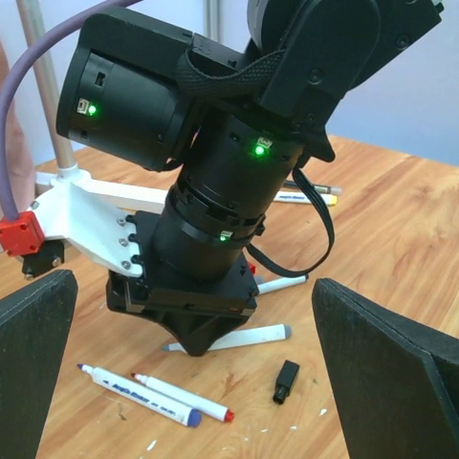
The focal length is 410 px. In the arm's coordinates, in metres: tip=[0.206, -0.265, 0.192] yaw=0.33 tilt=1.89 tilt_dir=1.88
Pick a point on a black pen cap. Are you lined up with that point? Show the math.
Black pen cap: pixel (286, 382)
Where the gripper would land if lowered vertically: below the picture
Error right in the picture ≈ 0.058 m
Error up in the picture ≈ 0.088 m
Picture right, in the arm's axes = (cos(yaw), sin(yaw)) = (cos(0.33), sin(0.33)) = (0.946, 0.324)
Picture up, in the arm's axes = (-sin(yaw), cos(yaw)) = (-0.324, 0.946)
Move = error right · picture right + error up · picture up = 0.058 · (0.946, 0.324) + 0.088 · (-0.324, 0.946) = (0.026, 0.102) m
Target = tip + move = (0.206, -0.265) + (0.026, 0.102) = (0.232, -0.163) m
Distance to move = √(0.026² + 0.102²) = 0.105 m
Lined up (within 0.02 m)? 0.105 ≥ 0.02, so no
